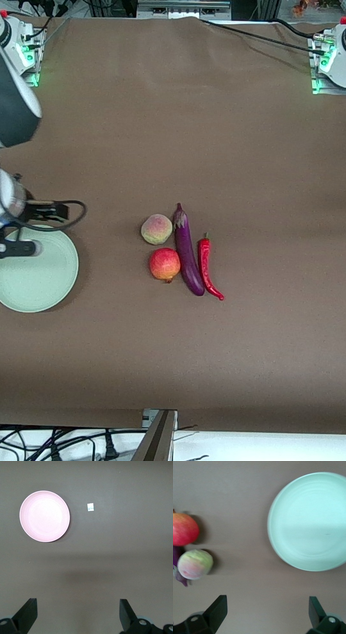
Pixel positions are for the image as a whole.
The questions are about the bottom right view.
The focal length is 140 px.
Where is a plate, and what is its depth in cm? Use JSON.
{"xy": [318, 521], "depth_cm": 33.7}
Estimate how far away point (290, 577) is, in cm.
38.8
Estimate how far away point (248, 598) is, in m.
0.417
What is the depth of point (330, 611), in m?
0.409
